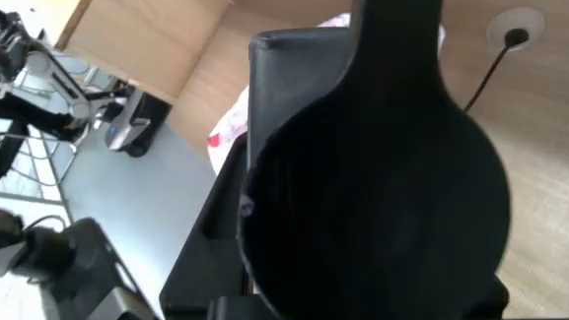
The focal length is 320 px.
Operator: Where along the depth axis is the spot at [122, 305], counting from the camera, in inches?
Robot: 18.6 in.
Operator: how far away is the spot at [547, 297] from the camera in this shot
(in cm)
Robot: Its depth is about 29.8 cm.
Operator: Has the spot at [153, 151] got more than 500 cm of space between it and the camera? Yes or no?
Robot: No
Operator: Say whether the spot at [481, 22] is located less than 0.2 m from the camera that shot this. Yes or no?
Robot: No
